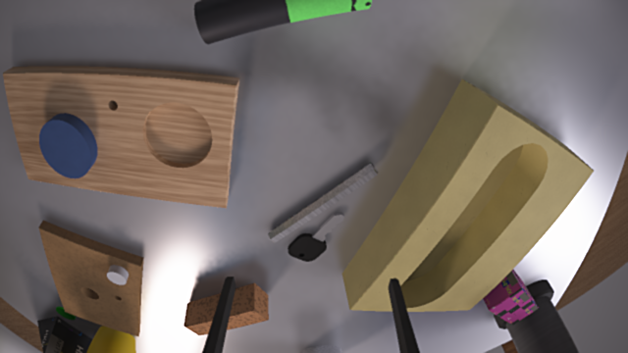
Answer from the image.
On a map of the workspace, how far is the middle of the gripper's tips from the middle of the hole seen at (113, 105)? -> 11 cm
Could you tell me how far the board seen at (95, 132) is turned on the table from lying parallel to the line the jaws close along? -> 12°
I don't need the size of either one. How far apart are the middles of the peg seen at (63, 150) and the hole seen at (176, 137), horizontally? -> 6 cm
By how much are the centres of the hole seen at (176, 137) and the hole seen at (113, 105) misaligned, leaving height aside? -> 3 cm
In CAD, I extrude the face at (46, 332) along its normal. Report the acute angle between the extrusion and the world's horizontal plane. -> 1°
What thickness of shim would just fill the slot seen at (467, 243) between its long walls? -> 5 cm
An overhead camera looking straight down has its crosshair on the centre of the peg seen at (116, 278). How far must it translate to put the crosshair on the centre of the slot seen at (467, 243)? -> 24 cm
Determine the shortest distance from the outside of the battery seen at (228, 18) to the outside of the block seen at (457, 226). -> 6 cm
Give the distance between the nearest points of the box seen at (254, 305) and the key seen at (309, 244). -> 4 cm
